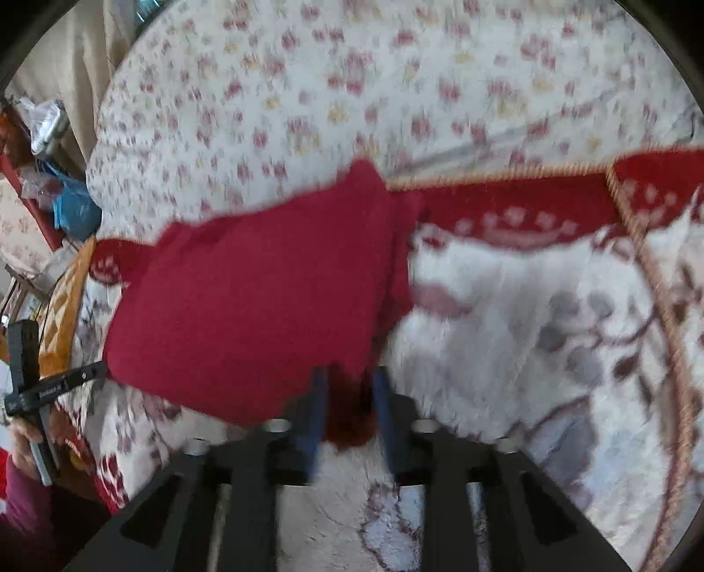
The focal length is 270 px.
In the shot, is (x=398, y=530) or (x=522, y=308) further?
(x=522, y=308)

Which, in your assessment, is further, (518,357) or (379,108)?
(379,108)

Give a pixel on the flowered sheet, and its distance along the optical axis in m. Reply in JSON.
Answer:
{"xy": [352, 79], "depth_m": 0.251}

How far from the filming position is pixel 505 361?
139mm

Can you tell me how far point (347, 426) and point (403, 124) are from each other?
30.8 centimetres

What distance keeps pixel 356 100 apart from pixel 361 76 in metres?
0.038

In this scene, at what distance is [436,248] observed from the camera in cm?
21.4

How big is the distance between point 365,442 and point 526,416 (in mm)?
90

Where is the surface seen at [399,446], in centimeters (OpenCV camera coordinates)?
(1.6, 4.3, 7.3)

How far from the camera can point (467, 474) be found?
0.200ft

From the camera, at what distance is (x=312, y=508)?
118 mm

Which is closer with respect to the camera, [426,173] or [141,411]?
[141,411]

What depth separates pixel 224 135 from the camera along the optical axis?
0.331m

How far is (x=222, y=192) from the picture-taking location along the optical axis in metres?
0.383

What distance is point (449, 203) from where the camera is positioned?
0.258 m

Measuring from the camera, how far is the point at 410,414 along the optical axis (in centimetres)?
8.6

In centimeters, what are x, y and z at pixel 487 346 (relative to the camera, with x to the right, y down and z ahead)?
(8.6, 2.7, 14.9)

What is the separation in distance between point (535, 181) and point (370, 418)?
299 mm
